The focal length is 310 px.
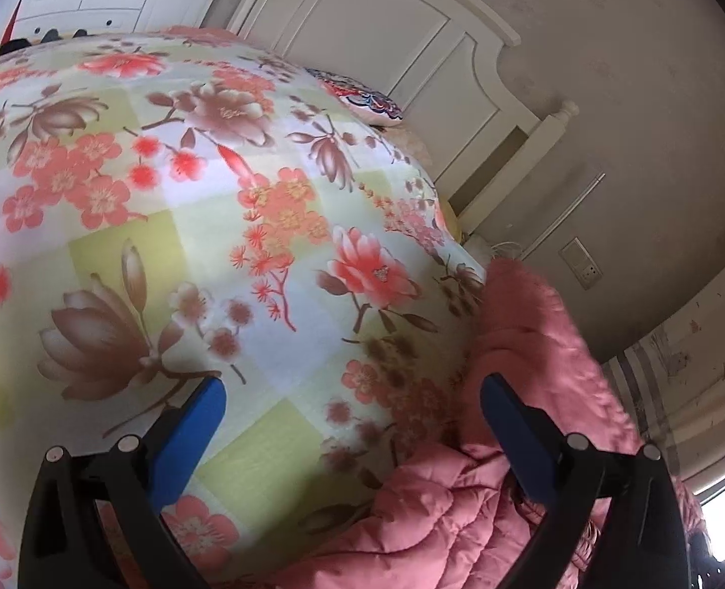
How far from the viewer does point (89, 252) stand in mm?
96

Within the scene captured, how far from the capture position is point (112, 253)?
0.105 metres

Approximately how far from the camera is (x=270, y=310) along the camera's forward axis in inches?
6.36

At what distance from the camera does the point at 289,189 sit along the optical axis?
0.201 m

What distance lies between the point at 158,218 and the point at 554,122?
101.6 centimetres

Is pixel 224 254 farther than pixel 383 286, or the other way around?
pixel 383 286

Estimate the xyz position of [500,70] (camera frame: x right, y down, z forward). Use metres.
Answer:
(0.459, -0.727, 0.740)

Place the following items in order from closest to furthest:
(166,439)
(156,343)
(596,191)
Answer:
1. (166,439)
2. (156,343)
3. (596,191)

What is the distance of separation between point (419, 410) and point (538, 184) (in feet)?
3.134

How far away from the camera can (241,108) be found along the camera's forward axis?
0.189m

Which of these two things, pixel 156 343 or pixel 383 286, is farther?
pixel 383 286

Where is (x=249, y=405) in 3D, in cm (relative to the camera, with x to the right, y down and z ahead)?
(-5.0, 5.0, 12.5)

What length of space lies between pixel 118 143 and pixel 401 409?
0.729ft

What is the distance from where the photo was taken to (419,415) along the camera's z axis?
176 mm

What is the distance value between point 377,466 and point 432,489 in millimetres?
35

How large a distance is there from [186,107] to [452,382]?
0.268 metres

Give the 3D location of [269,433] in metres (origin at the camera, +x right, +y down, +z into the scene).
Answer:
(-0.041, 0.061, 0.122)

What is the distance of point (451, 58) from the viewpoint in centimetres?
77.4

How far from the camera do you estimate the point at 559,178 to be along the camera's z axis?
2.614 feet

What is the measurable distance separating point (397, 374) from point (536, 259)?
3.149 feet

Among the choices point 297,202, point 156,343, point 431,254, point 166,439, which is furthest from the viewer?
point 431,254

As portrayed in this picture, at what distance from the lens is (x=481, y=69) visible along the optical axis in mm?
748

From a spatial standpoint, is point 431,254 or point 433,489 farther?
point 431,254
